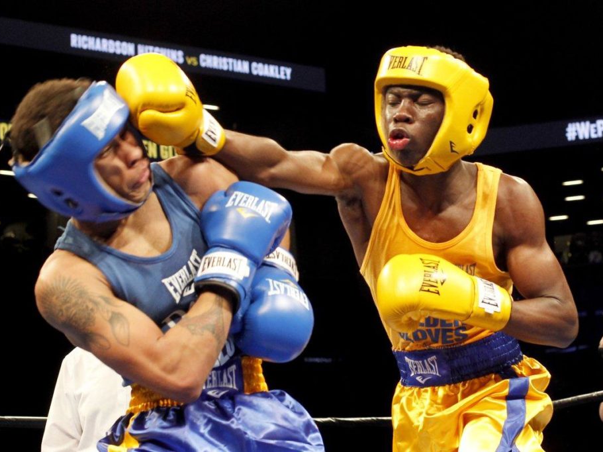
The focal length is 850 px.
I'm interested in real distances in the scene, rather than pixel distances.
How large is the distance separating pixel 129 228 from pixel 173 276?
5.2 inches

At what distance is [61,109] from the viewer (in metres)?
1.56

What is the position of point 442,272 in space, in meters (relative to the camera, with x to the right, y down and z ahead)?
(0.36, 0.12, 2.20)

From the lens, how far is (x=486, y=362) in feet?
7.79

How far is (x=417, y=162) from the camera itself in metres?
2.33

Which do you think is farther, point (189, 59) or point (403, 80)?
point (189, 59)

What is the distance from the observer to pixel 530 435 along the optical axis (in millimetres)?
2304

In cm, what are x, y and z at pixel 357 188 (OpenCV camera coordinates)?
(16, -11, 249)

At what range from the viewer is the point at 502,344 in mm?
2416

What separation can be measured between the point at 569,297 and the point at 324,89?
7516 mm

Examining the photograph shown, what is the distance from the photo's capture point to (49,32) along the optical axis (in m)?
7.95

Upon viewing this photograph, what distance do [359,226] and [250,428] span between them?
103 centimetres

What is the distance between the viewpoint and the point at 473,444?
2.21 meters

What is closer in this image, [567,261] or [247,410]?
[247,410]

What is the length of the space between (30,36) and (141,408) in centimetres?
686

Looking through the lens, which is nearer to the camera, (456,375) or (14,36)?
(456,375)

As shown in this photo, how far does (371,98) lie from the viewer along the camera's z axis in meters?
10.7

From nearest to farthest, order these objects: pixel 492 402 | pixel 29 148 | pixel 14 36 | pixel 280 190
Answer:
pixel 29 148 < pixel 492 402 < pixel 14 36 < pixel 280 190

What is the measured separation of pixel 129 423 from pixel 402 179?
1166 mm

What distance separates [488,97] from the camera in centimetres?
245

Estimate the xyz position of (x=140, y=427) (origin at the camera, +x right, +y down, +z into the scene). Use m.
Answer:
(-0.31, 0.39, 1.63)

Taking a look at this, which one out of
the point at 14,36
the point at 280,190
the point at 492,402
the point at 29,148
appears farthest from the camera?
the point at 280,190

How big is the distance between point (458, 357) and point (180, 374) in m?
1.08
